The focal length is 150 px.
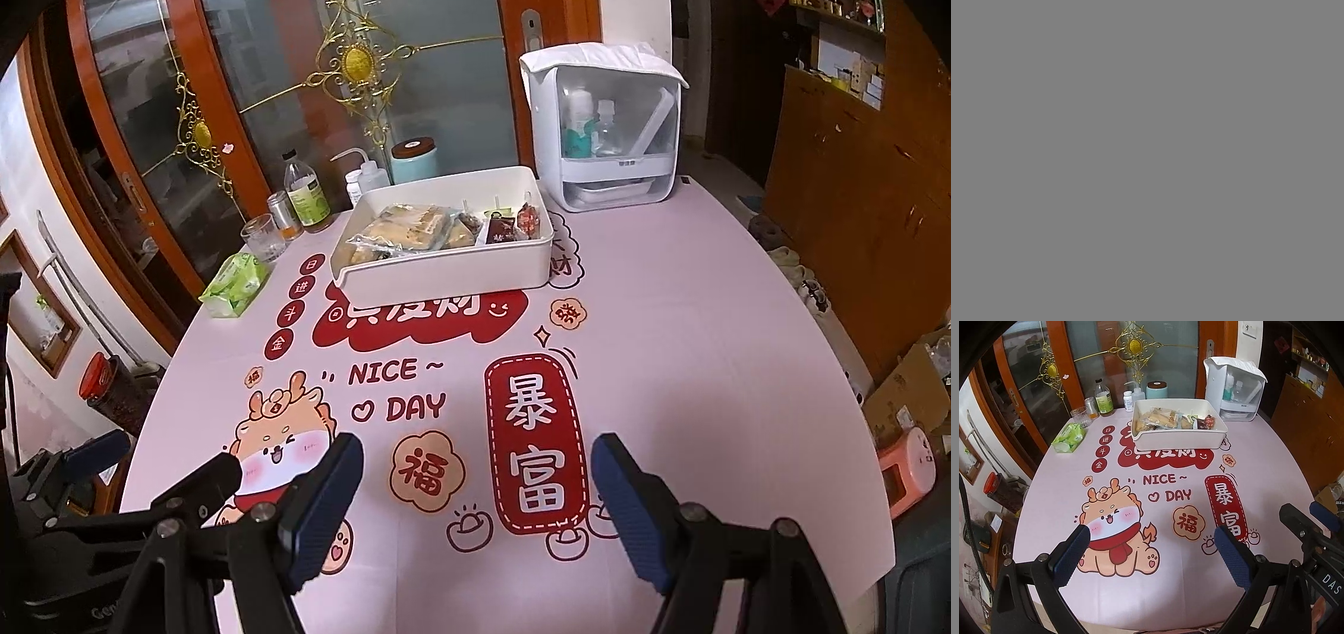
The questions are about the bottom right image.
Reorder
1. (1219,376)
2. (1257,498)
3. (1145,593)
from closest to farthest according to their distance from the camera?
(1145,593)
(1257,498)
(1219,376)

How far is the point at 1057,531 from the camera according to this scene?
0.35 meters

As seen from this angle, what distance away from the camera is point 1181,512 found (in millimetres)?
370

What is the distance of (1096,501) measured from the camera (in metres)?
0.40

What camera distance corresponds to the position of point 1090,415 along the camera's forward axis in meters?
0.66

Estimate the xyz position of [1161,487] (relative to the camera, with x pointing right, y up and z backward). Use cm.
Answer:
(3.0, -1.0, -41.5)

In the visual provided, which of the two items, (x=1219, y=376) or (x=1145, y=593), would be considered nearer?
(x=1145, y=593)

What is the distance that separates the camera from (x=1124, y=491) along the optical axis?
1.365 ft

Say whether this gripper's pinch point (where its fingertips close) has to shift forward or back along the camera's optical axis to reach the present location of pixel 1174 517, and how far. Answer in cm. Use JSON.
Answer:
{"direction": "forward", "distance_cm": 23.3}

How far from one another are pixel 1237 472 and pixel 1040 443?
4.117 ft

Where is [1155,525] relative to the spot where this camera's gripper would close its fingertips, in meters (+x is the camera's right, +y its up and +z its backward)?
(0.013, -0.067, -0.224)

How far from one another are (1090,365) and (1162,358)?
1.149ft

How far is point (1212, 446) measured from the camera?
18.72 inches

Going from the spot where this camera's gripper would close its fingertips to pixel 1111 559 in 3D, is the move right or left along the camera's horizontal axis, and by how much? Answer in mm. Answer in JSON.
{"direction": "left", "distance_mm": 91}

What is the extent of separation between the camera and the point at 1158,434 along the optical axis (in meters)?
0.43

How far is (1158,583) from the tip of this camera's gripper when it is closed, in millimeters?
235

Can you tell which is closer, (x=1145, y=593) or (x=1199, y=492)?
(x=1145, y=593)

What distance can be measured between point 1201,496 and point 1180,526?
0.10 meters

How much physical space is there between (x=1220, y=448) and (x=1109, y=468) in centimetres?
40.4

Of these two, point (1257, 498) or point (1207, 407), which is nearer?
point (1257, 498)

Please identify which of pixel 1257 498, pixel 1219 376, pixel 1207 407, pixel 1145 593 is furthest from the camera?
pixel 1207 407

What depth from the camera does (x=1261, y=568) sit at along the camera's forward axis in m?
0.05

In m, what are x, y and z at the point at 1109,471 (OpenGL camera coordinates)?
(-0.130, 0.041, -0.463)

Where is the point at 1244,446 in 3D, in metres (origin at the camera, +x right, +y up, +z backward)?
(0.380, 0.153, -0.498)

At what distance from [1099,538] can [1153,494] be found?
0.19 meters

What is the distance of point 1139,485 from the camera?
16.73 inches

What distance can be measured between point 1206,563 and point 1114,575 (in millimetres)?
215
